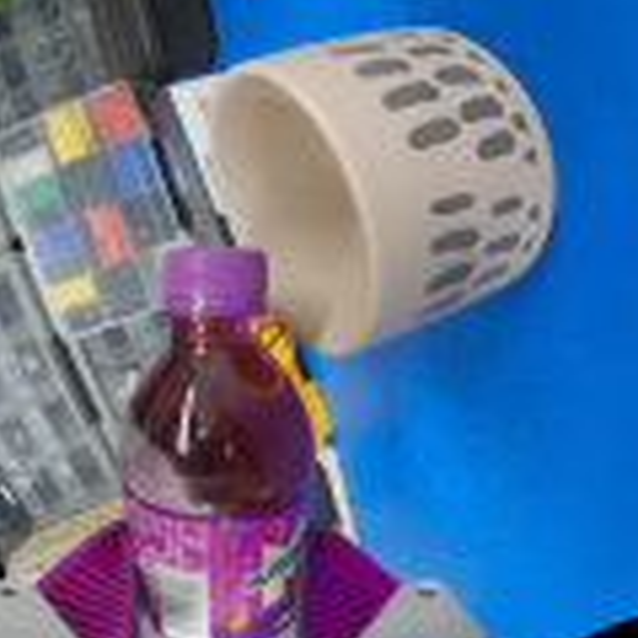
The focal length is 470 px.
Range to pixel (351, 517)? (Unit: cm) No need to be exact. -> 48
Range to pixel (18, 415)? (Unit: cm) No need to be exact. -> 38
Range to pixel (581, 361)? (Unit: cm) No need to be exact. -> 17
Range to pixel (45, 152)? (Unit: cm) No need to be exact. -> 32
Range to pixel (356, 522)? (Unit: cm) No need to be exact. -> 48
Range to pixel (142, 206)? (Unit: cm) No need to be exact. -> 35
